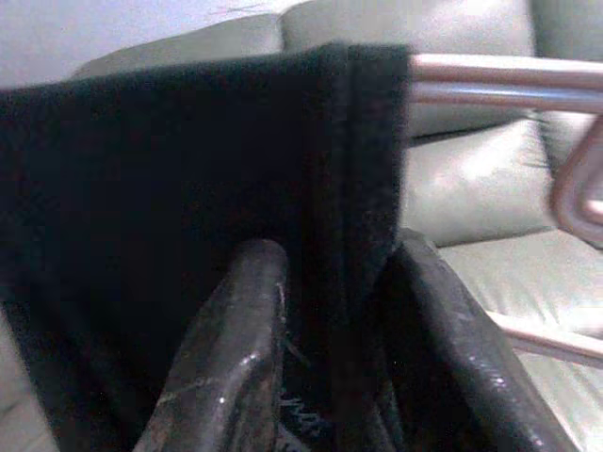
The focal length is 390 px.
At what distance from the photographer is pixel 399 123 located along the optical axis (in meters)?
0.072

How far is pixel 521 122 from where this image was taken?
2.862ft

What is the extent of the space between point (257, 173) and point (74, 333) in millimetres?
88

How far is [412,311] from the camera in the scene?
66 mm

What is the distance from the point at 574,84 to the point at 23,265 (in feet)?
0.496

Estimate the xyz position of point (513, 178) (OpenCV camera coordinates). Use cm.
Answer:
(46.2, -10.2, 83.6)

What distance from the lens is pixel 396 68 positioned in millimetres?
68

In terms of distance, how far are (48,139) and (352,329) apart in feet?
0.288

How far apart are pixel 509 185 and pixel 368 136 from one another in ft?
2.890

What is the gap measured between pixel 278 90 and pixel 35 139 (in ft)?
0.213

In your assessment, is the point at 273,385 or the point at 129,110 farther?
the point at 129,110

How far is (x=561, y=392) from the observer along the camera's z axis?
49.0cm

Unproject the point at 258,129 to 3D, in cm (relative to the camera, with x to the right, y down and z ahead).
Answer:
(-1.0, -2.1, 8.3)

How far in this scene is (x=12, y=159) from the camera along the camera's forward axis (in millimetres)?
99

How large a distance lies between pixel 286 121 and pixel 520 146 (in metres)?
0.932

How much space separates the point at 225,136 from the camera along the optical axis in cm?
8.6

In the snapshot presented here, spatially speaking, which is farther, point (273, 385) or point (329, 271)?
point (329, 271)

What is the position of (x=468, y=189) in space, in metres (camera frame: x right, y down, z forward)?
(0.362, -0.076, 0.833)

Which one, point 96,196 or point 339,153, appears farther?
point 96,196

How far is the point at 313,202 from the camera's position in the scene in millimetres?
83

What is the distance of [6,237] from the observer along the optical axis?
109 millimetres
